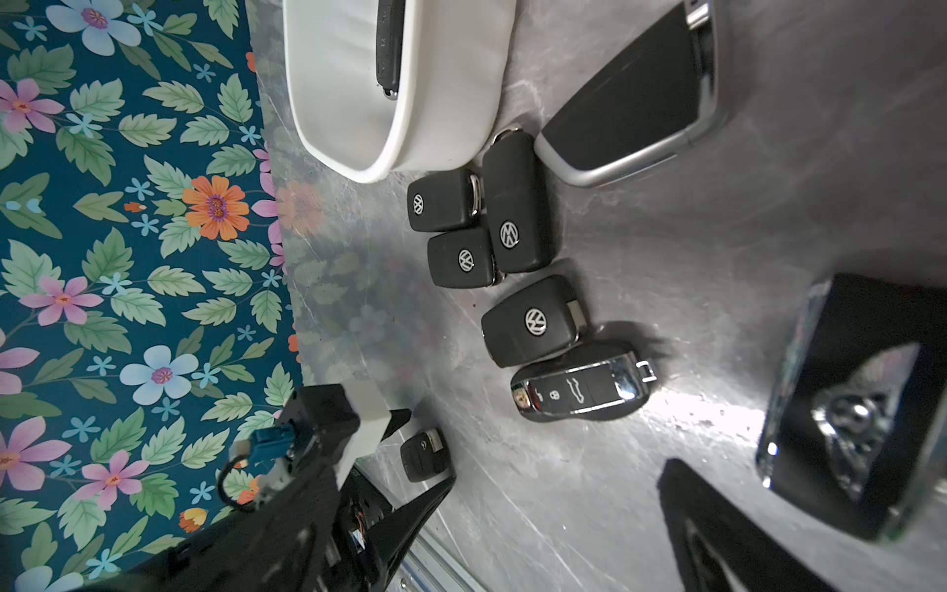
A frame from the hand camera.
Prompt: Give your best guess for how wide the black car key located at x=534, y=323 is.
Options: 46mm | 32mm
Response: 32mm

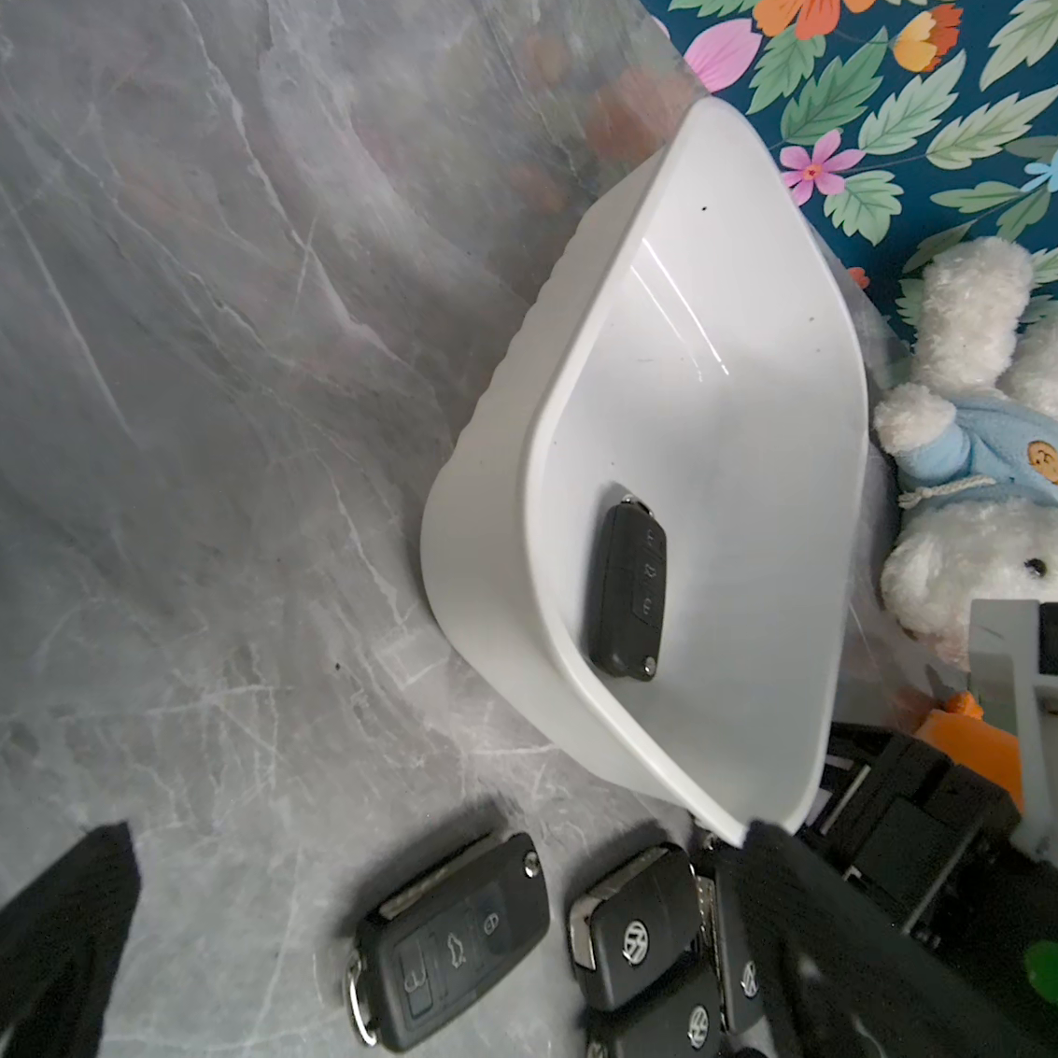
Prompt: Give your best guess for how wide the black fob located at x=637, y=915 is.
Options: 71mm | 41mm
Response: 41mm

